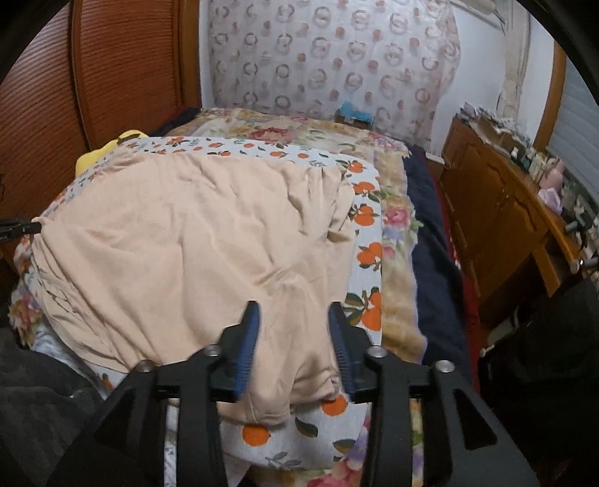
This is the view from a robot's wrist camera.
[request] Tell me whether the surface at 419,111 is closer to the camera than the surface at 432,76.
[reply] no
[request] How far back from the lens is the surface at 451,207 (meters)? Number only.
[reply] 1.54
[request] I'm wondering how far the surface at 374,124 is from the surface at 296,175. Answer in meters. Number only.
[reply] 1.95
